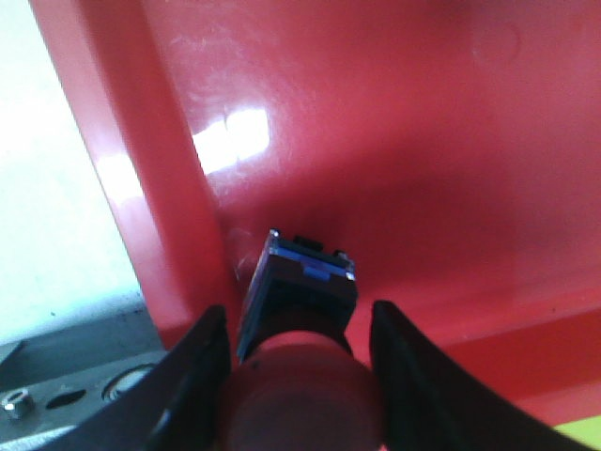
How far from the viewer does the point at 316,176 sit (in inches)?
6.89

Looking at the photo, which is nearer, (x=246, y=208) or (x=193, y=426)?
(x=193, y=426)

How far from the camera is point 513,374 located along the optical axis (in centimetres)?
17.4

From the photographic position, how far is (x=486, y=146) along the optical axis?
0.173 m

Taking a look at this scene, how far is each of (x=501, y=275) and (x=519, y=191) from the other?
0.112 ft

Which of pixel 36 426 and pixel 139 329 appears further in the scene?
pixel 139 329

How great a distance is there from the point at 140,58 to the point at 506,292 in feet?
0.531

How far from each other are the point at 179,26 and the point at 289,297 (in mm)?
103

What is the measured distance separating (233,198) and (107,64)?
0.205 feet

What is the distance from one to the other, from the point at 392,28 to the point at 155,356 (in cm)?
13.4

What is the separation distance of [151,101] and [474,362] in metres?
0.154

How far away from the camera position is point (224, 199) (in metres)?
0.175

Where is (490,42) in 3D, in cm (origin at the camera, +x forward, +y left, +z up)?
(16.5, -6.8, 6.1)

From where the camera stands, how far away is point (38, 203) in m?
0.177

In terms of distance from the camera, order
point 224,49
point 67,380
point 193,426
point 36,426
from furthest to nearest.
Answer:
1. point 224,49
2. point 67,380
3. point 36,426
4. point 193,426

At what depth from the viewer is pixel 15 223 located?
178 millimetres

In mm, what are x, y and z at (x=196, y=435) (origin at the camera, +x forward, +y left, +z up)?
(79, 17, -37)

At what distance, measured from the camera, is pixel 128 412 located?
0.071 metres

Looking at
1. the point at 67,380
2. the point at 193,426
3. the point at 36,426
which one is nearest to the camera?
the point at 193,426

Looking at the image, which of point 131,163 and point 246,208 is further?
point 246,208

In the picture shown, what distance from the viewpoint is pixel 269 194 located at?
17.6cm

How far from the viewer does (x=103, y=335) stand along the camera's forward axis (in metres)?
0.180

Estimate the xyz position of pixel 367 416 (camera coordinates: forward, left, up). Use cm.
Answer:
(8.8, -1.3, -3.8)
